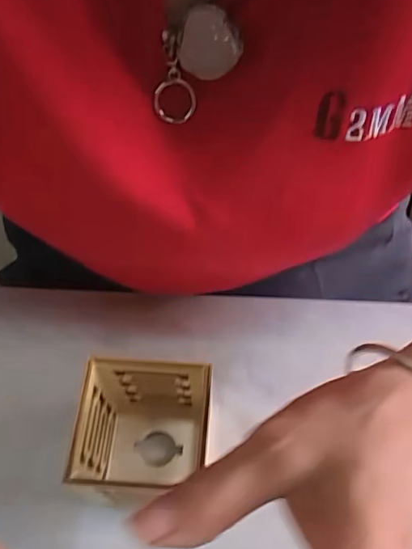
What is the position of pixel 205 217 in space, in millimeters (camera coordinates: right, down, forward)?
(0, -29, 251)

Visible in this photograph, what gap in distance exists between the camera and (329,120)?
0.22 m

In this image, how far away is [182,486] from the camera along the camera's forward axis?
0.502ft

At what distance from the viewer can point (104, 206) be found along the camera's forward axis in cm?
24.5

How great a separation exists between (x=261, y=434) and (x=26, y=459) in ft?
0.70

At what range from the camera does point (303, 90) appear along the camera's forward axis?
0.701 ft

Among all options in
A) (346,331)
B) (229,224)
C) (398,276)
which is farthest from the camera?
(398,276)

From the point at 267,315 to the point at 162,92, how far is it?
0.589ft

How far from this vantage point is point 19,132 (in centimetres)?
21.8

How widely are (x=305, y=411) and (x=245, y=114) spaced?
13.7cm

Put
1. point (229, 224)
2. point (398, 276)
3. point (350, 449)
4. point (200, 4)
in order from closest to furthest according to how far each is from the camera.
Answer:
point (350, 449), point (200, 4), point (229, 224), point (398, 276)

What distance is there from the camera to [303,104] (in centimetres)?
21.6

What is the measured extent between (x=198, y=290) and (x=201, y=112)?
0.15m

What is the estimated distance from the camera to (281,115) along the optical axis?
0.22m

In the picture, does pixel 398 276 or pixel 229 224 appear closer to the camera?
pixel 229 224

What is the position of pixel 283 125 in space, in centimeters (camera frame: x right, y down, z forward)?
(3.6, -6.7, 22.2)

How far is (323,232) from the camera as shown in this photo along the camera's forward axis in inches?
10.40

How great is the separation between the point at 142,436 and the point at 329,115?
220mm

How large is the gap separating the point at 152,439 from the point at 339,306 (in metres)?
0.17

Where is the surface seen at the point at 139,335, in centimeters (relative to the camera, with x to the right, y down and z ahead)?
(-5.0, 4.7, 34.7)

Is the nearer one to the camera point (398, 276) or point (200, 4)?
point (200, 4)

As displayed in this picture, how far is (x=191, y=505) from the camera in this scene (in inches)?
5.82

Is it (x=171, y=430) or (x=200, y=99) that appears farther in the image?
(x=171, y=430)
